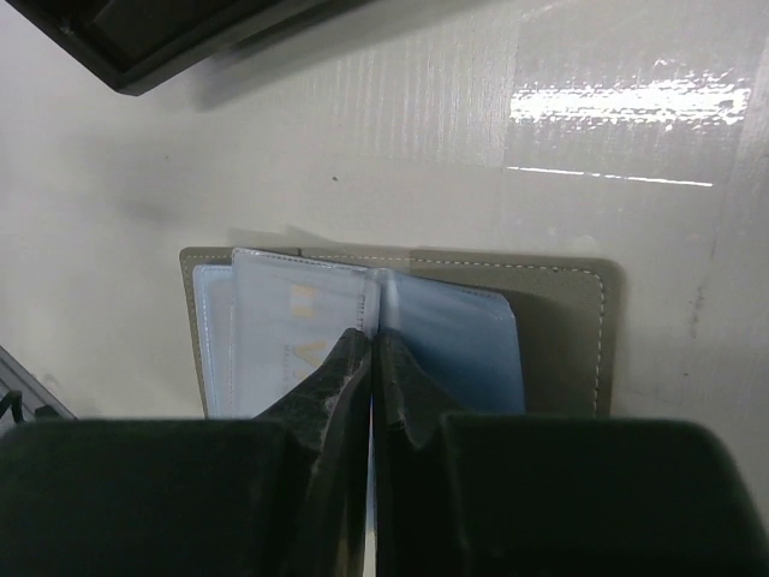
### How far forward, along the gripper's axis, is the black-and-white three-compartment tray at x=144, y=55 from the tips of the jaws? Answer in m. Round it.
0.08 m in the pointing direction.

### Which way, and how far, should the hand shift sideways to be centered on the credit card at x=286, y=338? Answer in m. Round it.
0.03 m left, more or less.

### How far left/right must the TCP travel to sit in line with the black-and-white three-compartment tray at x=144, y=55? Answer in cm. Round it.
Maybe 8 cm left.

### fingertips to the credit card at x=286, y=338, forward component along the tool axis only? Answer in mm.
Something like 17 mm.

